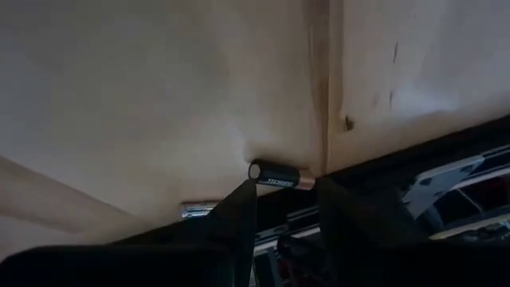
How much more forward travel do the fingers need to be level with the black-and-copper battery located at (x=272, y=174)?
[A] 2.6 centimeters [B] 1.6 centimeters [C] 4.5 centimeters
C
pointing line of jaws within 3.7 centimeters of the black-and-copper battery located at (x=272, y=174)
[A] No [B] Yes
B
